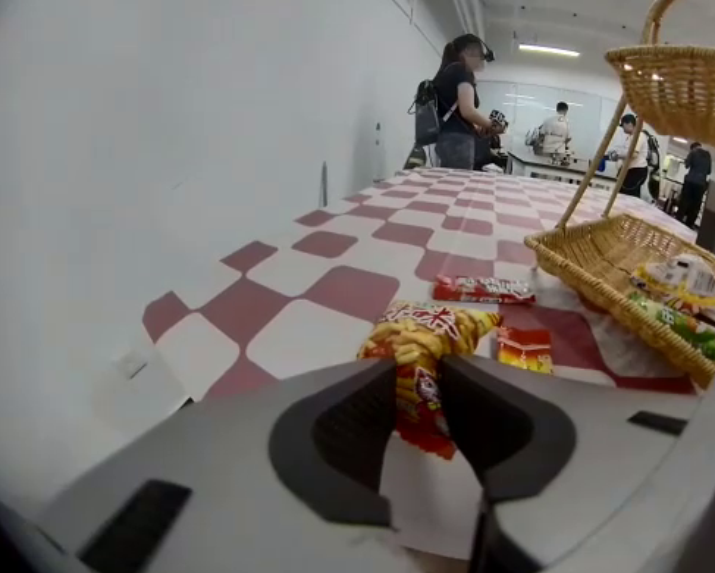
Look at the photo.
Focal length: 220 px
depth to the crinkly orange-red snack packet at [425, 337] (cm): 11
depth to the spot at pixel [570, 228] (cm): 16
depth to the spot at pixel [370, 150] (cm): 149
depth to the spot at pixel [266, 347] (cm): 17
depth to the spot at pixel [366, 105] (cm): 125
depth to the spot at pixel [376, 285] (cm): 22
